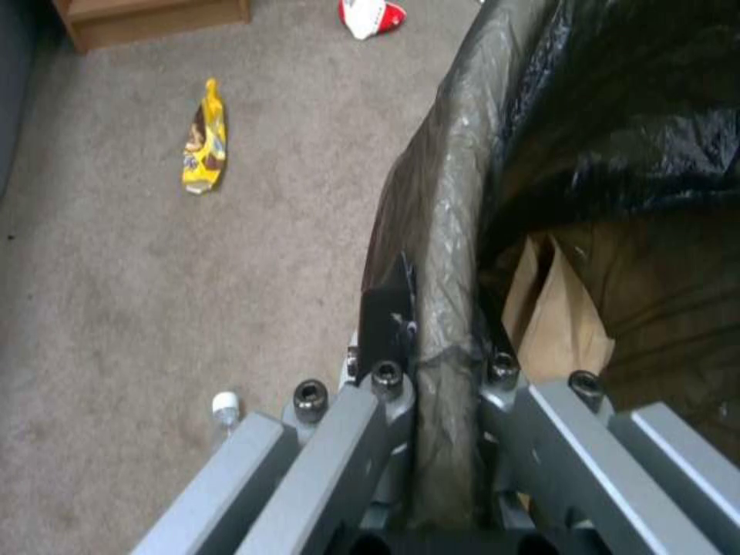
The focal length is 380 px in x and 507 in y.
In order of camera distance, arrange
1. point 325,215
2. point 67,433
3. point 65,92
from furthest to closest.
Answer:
point 65,92 → point 325,215 → point 67,433

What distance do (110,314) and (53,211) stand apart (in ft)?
0.74

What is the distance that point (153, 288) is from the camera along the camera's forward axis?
0.59m

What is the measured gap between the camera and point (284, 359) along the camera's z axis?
54.3cm

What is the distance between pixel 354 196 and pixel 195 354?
1.054 feet

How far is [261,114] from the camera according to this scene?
77.7 centimetres

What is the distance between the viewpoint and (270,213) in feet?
2.15

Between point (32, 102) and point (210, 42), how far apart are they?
37.8cm

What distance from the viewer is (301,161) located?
0.71m

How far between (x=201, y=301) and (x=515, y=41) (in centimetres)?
55.6

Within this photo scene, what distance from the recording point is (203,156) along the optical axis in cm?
68.7

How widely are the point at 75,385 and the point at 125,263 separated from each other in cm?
15.9

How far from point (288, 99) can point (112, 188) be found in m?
0.36

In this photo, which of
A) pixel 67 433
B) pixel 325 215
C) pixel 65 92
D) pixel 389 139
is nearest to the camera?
pixel 67 433

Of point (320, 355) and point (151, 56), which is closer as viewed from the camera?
point (320, 355)

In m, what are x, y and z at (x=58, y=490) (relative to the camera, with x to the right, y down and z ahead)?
(-0.390, 0.195, 0.473)

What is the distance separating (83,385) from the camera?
1.735 feet

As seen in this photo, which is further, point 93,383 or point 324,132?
point 324,132

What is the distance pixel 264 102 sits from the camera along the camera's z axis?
792 millimetres

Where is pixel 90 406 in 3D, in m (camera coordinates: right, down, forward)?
(-0.382, 0.126, 0.517)

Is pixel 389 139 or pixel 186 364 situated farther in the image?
pixel 389 139

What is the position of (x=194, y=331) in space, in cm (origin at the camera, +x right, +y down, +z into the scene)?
(-25.9, 5.3, 56.2)

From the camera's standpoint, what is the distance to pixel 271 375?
533mm
